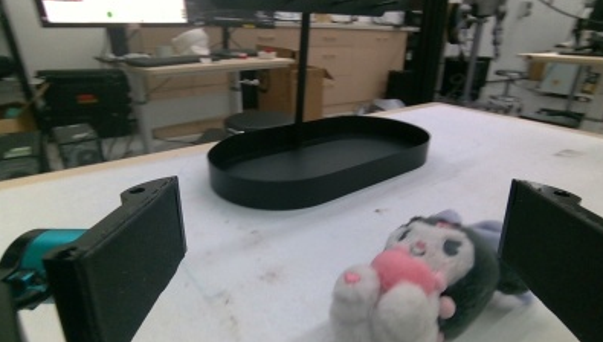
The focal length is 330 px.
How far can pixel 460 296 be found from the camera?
161 mm

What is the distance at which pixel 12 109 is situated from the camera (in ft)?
6.456

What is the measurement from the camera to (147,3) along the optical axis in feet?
4.926

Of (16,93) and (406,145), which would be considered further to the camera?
(16,93)

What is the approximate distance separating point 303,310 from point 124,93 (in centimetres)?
257.4

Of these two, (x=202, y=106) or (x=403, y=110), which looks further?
(x=202, y=106)

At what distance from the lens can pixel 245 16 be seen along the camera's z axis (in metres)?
1.905

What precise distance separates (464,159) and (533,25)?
4.408 m

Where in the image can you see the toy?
[417, 283]

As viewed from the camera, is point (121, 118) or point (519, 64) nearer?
point (121, 118)

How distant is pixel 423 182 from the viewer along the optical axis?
1.197 feet

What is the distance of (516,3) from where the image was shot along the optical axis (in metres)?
3.775

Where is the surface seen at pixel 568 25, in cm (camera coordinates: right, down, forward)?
(288.4, -157.4, 349.4)

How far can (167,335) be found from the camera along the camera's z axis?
0.180 meters

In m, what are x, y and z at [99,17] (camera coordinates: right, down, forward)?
(-0.842, -0.642, 1.396)

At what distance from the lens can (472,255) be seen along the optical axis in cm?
16.7

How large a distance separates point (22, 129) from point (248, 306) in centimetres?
230.9

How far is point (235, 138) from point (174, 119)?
1567mm
